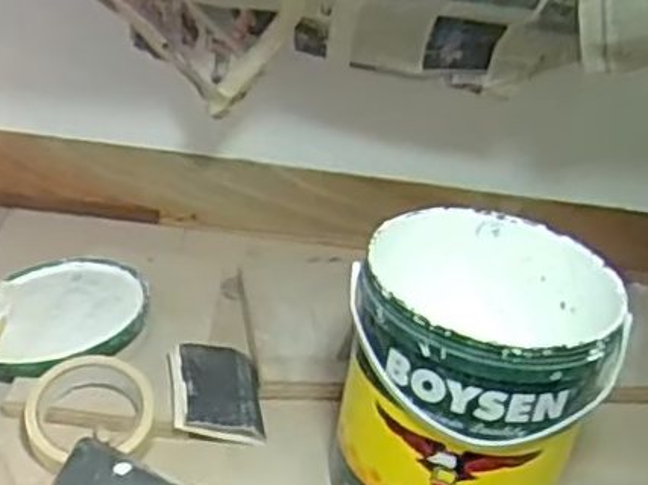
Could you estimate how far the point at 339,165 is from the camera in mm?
948

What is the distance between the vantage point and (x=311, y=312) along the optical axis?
0.845 meters

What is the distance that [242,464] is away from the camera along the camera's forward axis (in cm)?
70.9

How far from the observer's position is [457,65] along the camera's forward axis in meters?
0.734

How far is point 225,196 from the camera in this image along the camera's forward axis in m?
0.963

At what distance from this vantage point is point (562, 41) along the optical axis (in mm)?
701

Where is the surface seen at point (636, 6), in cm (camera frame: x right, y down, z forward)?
(19.4, -14.9, 59.5)

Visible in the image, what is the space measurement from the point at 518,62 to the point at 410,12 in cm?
11.2

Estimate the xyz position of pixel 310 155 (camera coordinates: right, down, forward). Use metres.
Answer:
(-0.016, -0.090, 0.937)

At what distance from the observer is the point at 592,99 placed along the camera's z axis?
0.863m

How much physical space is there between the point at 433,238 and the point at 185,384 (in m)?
0.229

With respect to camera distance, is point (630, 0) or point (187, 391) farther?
point (187, 391)

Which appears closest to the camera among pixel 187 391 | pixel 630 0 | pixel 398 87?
pixel 630 0

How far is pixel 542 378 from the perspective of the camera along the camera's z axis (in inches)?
21.92

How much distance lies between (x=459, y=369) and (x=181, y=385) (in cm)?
26.0

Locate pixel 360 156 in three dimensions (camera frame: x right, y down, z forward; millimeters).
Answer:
(35, -88, 942)

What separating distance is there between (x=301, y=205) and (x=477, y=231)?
321mm

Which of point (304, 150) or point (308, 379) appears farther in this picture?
point (304, 150)

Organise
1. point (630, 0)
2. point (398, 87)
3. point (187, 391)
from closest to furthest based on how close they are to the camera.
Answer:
point (630, 0) < point (187, 391) < point (398, 87)

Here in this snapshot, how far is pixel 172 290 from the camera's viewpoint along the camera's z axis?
85.4 centimetres

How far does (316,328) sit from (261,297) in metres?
0.072

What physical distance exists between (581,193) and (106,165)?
19.14 inches

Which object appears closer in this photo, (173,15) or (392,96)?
(173,15)
